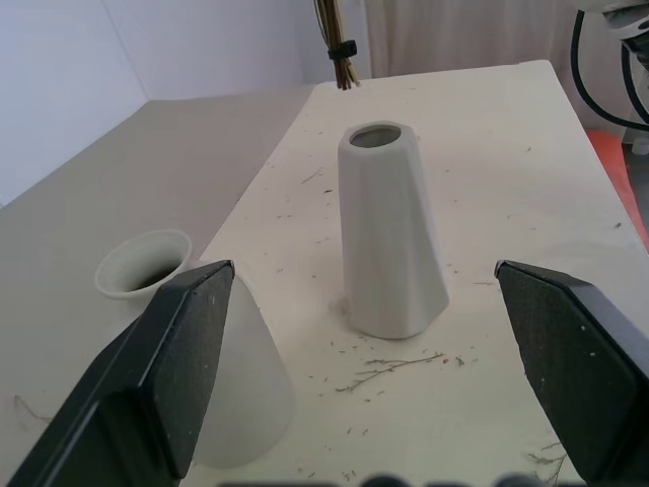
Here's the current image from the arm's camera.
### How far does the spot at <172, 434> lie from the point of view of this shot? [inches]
2.6 inches.

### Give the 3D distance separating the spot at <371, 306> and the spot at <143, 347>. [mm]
205 millimetres.

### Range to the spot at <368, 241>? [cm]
23.4 centimetres.

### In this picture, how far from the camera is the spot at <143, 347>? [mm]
65 millimetres.

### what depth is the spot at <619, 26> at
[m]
0.288 metres.

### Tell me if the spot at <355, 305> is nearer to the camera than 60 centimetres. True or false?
True.

